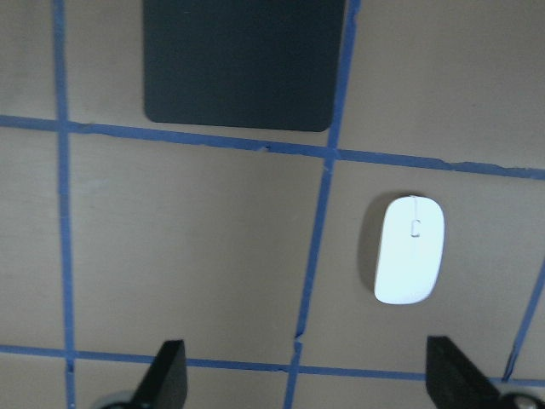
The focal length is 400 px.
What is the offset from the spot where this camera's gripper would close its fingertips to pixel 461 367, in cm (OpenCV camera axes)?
(4.5, -0.8, -4.0)

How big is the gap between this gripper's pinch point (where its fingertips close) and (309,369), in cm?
30.0

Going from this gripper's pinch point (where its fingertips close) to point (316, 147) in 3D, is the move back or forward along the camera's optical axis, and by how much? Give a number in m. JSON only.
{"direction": "forward", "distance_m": 0.199}

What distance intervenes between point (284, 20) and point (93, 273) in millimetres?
295

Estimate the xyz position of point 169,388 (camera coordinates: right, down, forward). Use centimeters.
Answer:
(-3.3, 5.8, 12.4)

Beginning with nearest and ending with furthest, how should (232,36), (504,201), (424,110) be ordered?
1. (232,36)
2. (424,110)
3. (504,201)

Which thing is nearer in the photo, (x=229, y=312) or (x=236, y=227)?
(x=236, y=227)

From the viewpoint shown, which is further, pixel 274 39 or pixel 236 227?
pixel 236 227

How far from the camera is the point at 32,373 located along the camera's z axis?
424 mm

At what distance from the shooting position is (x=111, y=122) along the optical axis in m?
0.347

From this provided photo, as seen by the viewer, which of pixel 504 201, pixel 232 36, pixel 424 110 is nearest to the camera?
pixel 232 36

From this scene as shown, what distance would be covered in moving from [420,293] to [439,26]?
242 millimetres

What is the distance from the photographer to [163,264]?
0.390m

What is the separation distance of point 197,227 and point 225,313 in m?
0.099

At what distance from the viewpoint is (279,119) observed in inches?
13.75

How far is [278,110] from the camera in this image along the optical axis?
347mm

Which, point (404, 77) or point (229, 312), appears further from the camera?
point (229, 312)

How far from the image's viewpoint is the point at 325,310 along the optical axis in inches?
16.18

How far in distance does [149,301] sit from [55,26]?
0.857 ft

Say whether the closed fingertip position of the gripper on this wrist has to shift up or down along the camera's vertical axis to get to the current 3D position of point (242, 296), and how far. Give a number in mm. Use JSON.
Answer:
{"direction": "down", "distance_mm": 36}

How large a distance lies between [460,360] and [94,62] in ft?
1.112

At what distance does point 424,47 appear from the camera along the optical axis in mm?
335

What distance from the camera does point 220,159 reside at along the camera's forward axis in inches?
14.16

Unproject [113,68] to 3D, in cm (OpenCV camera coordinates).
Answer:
(-13.5, -11.4, 33.3)

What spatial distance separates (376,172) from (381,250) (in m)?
0.073

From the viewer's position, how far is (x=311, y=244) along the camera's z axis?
388 mm

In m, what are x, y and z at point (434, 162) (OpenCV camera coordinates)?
(0.148, -0.039, 0.366)
